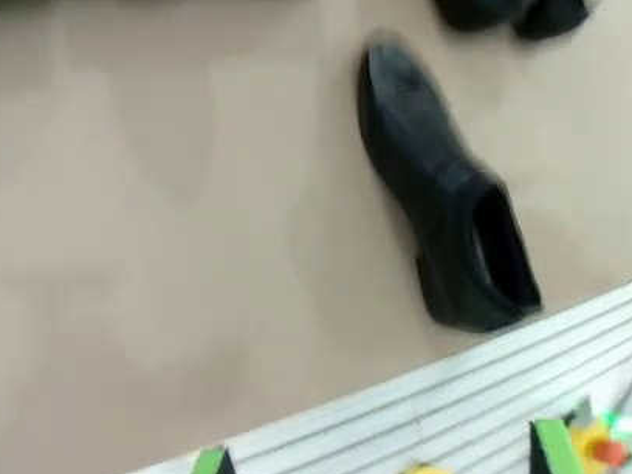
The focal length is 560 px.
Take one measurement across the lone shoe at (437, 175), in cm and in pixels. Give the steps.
Actual size ≈ 26.1 cm
Endpoints: (386, 41), (497, 329)
Size in pixels = sqrt((497 - 386)^2 + (329 - 41)^2) = 309 px
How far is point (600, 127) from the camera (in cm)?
63.8
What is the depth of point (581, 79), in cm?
62.6
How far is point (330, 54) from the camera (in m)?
0.458
